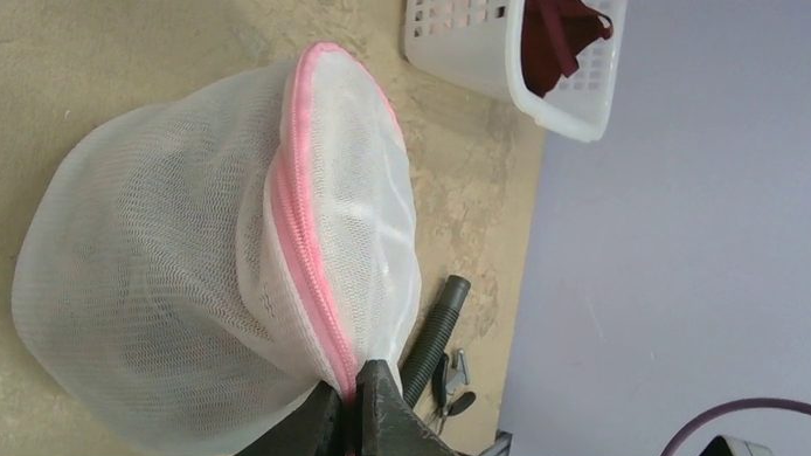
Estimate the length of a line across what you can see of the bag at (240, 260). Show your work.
Real size: about 14.7 cm
Endpoints: (23, 340), (412, 198)
Size in the image = sqrt((412 - 23)^2 + (340 - 198)^2) = 414 px
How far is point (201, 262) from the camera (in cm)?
13.3
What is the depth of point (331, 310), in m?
0.120
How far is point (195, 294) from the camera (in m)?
0.132
